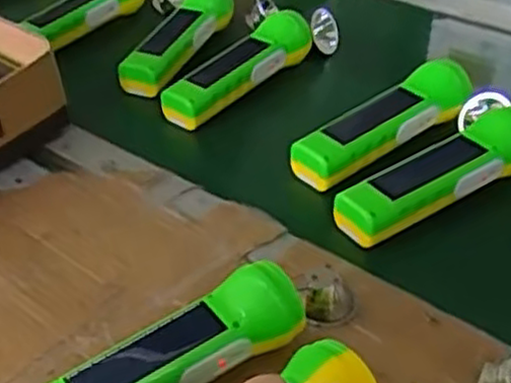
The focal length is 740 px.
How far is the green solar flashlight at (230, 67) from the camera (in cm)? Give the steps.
Opposite edges: (169, 121), (308, 21)
Real span ~ 16.3 cm
Apparent span = sqrt((308 - 169)**2 + (121 - 21)**2) = 171 px
Depth = focal length * real span / apparent span = 740 * 16.3 / 171 = 70.5 cm
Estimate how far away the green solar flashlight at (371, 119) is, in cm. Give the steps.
Opposite edges: (296, 177), (467, 73)
Real span ~ 16.3 cm
Apparent span = sqrt((467 - 296)**2 + (177 - 73)**2) = 200 px
Depth = focal length * real span / apparent span = 740 * 16.3 / 200 = 60.3 cm
